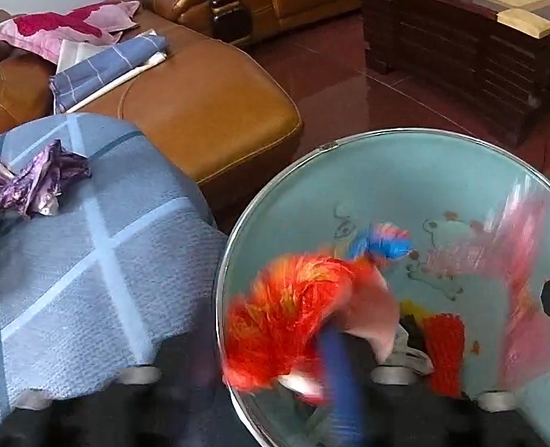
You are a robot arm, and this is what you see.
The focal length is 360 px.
depth of the blurred red-orange wrapper at (293, 309)
a: 53 millimetres
b: 227 millimetres
c: 25 millimetres
d: 109 millimetres
d

For this image, is the blue checked cloth at (77, 280) less than 400 millimetres away from the camera?
a: Yes
b: No
a

Need depth of pixel (302, 191) from the camera.
a: 749 millimetres
b: 418 millimetres
c: 130 millimetres
d: 233 millimetres
d

Depth difference? pixel (307, 136) vs. pixel (248, 363).
a: 694 millimetres
b: 1119 millimetres
b

Can you tell me whether pixel (225, 18) or pixel (371, 421) is closer to the camera?
a: pixel (225, 18)
b: pixel (371, 421)
b

